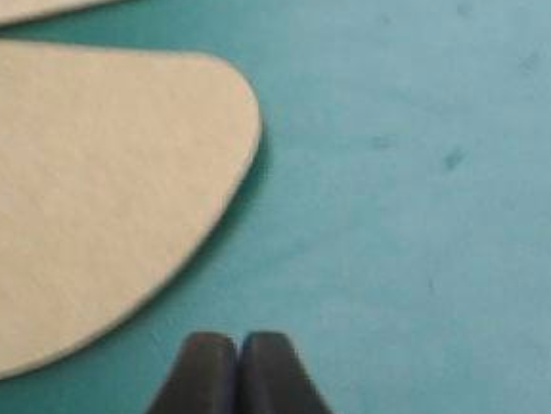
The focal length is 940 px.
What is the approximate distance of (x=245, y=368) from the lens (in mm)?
107

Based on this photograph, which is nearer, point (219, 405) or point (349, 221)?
point (219, 405)

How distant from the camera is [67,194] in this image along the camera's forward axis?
0.852ft

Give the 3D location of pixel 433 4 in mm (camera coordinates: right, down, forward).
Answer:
(43, -56, 260)

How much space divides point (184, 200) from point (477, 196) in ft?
0.252

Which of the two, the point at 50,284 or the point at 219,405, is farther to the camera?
the point at 50,284

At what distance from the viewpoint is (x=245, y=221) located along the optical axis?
9.90 inches

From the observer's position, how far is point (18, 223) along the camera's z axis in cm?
25.9

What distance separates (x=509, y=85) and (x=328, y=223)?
0.198ft

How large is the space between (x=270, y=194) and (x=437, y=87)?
53mm

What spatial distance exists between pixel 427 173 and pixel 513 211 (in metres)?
0.023

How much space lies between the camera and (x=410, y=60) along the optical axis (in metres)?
0.257

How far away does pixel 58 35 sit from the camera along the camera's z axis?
27.4 centimetres

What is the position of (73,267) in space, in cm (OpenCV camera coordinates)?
(-5.4, 1.6, 25.4)

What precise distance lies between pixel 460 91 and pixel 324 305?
6.8cm

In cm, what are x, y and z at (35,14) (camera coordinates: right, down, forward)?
(-7.1, -5.7, 27.5)

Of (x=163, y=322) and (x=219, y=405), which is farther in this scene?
(x=163, y=322)

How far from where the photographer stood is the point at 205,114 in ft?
0.854

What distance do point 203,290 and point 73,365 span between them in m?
0.039

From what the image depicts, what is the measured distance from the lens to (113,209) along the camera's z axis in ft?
0.842

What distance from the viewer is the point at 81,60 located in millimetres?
270
